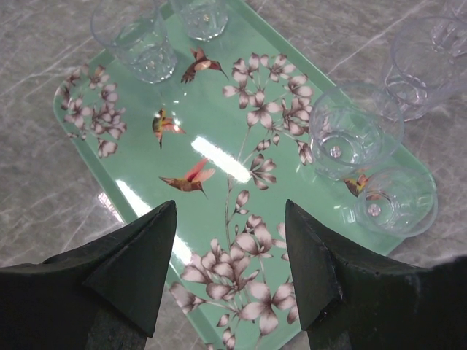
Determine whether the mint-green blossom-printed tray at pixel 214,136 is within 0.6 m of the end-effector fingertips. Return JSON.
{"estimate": true}

